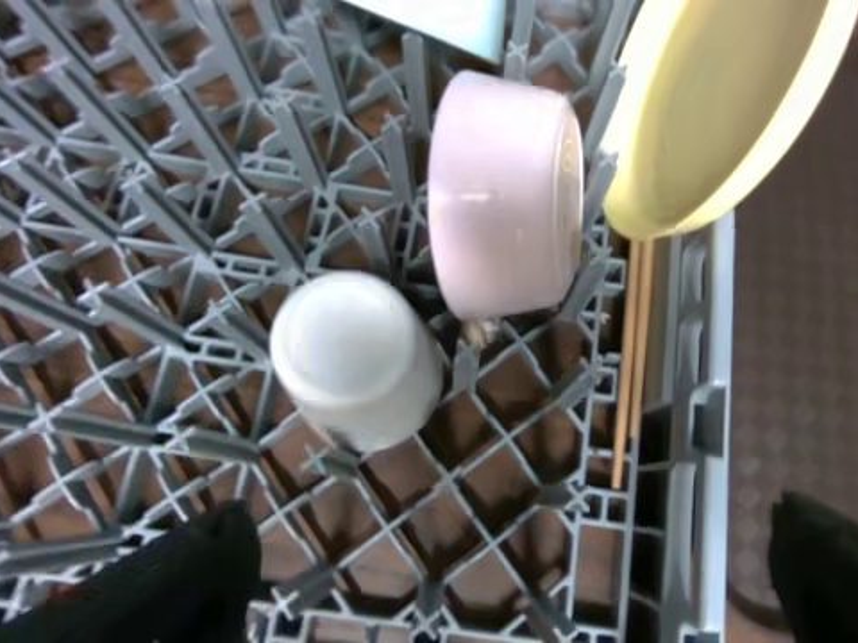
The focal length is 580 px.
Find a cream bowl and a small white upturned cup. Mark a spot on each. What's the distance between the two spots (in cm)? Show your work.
Cream bowl: pixel (501, 193), depth: about 23.7 cm
Small white upturned cup: pixel (356, 363), depth: about 22.0 cm
Difference across the image: about 8.7 cm
Depth difference = 23.7 - 22.0 = 1.7 cm
Straight-line distance = sqrt(difference across the image^2 + depth difference^2) = sqrt(8.7^2 + 1.7^2) = 8.9 cm
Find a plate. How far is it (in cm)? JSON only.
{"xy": [719, 97], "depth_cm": 27.8}
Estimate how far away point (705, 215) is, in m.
0.24
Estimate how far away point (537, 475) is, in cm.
31.4
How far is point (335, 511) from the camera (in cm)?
30.6
